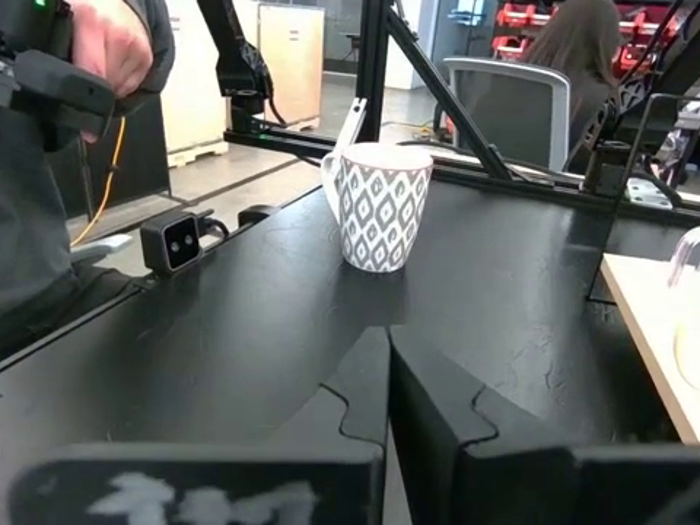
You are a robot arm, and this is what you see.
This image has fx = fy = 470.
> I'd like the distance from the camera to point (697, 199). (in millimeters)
I'd say 689 millimeters.
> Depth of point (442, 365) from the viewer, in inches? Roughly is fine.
Approximately 3 inches.
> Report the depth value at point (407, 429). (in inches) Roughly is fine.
Approximately 3 inches.
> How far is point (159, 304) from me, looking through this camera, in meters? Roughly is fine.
I'd say 0.39 meters.
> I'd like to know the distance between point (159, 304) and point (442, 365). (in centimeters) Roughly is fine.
Just about 35 centimeters.
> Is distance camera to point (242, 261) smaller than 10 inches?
nope
